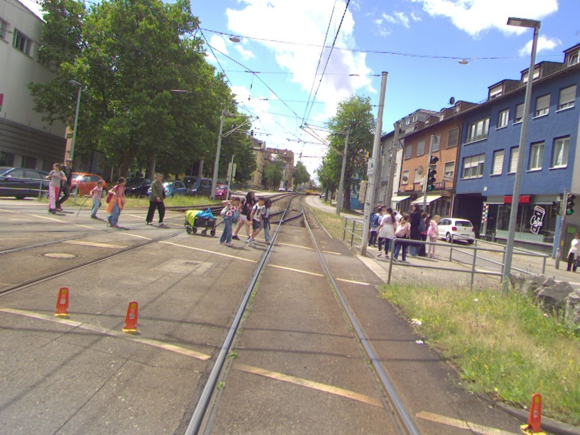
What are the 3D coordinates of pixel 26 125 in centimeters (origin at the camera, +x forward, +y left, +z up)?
(3984, 2077, 708)

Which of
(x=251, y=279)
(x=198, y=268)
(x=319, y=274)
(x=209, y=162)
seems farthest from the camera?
(x=209, y=162)

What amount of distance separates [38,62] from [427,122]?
35.3m

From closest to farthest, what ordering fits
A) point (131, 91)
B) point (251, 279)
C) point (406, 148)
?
point (251, 279) < point (131, 91) < point (406, 148)

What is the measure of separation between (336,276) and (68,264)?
4.92 m

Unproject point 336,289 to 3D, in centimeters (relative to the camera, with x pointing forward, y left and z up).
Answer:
(845, -88, -127)

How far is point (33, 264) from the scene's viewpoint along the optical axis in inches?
314

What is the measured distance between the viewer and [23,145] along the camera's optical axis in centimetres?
3913

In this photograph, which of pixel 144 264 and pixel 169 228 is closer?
pixel 144 264

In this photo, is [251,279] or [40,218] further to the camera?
[40,218]

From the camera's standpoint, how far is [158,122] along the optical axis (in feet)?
127

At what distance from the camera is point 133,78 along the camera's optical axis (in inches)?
1561

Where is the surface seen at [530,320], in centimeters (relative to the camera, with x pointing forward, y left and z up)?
(605, -331, -137)

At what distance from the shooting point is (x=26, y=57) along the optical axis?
38.3m

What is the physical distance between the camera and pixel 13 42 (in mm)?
36640

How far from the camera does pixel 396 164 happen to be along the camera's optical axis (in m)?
54.7

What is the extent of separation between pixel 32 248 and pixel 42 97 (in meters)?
32.0

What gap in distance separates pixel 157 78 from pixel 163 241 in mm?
29937

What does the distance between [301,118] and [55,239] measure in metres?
22.4

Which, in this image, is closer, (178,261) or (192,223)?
(178,261)

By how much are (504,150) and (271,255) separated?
2361 cm

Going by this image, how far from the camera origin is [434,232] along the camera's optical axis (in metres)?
15.2

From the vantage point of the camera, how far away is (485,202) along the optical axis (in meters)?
31.6
